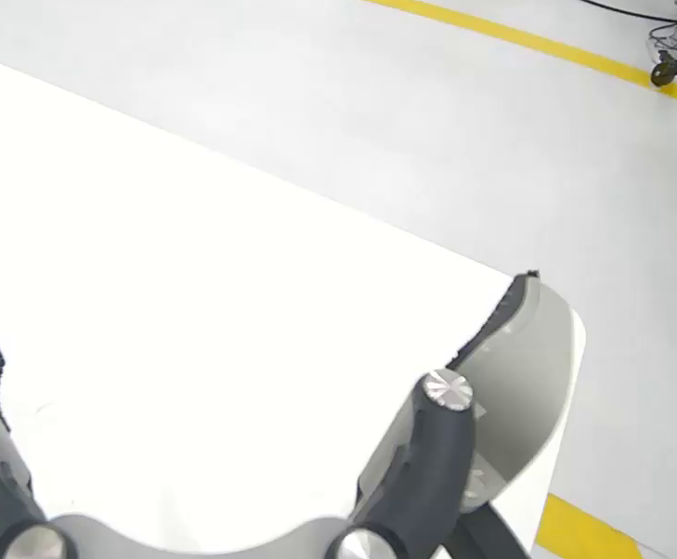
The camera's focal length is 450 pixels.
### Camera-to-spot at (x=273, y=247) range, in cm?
40.5

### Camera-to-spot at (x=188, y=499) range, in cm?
30.2

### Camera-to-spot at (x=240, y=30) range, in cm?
146.4

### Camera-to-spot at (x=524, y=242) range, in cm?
124.0

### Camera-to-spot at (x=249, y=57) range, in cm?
140.4

